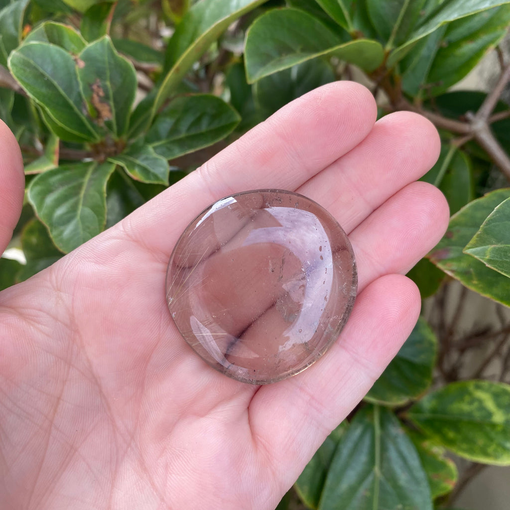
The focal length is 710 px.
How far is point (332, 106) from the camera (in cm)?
27.5
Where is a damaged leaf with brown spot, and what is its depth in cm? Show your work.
Location: (107, 85)
Endpoints: (97, 40), (118, 139)
Span in the image = √((118 − 97)² + (139 − 40)²) = 101 px
Actual span ≈ 4.1 cm
Depth = focal length × actual span / span in the image = 710 × 4.1 / 101 = 28.8 cm
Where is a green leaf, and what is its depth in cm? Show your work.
Location: (300, 44)
Endpoints: (247, 41), (381, 48)
Span in the image = √((381 − 247)² + (48 − 41)²) = 134 px
Actual span ≈ 5.3 cm
Depth = focal length × actual span / span in the image = 710 × 5.3 / 134 = 28.1 cm
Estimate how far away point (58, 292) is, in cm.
26.8
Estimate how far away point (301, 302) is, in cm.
27.1
